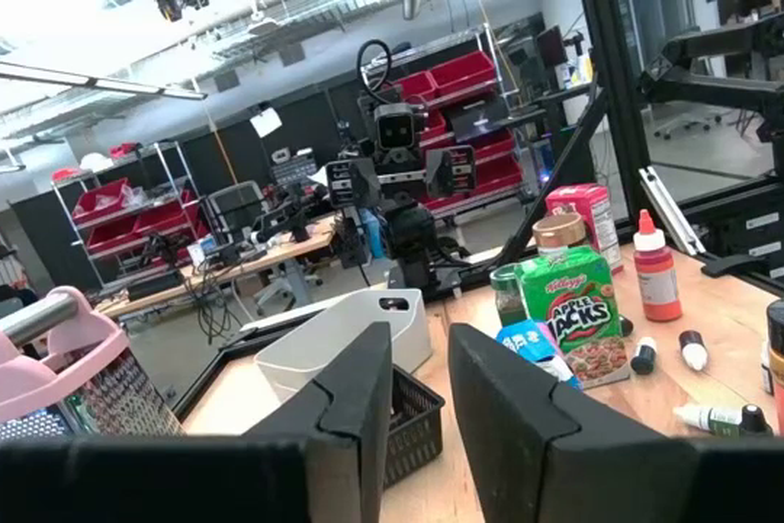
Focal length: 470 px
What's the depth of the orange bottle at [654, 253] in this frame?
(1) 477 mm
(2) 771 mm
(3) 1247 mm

(1) 477 mm

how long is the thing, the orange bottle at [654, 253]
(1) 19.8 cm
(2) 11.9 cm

(2) 11.9 cm

